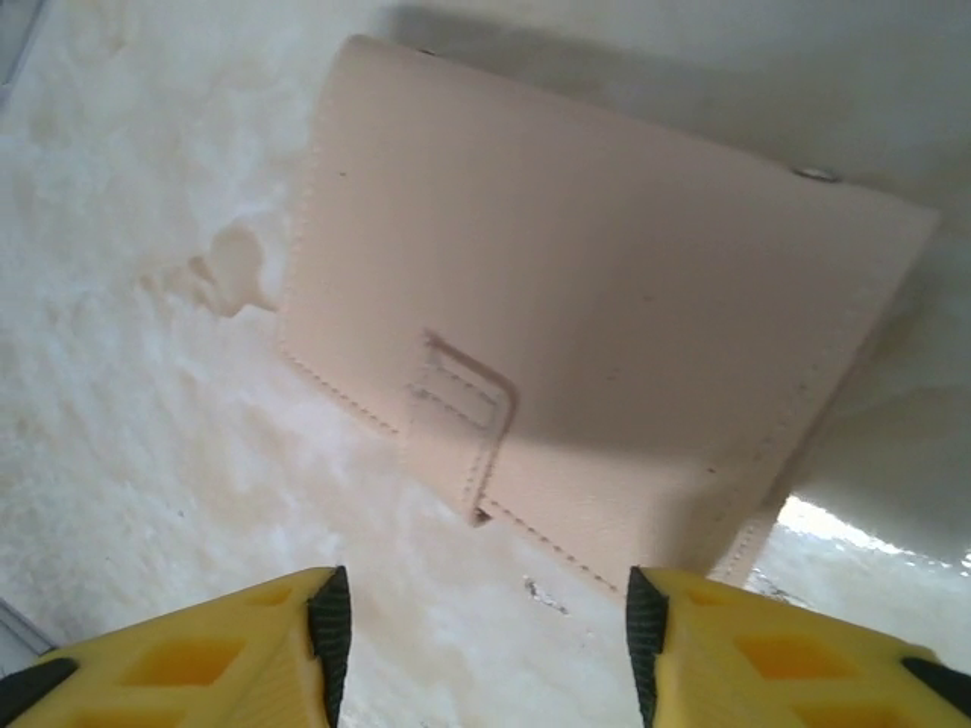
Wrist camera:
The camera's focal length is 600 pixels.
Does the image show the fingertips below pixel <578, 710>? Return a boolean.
false
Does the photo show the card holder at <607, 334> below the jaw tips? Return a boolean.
false
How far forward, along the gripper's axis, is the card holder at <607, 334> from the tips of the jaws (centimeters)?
2.9 centimeters
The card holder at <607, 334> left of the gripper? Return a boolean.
false
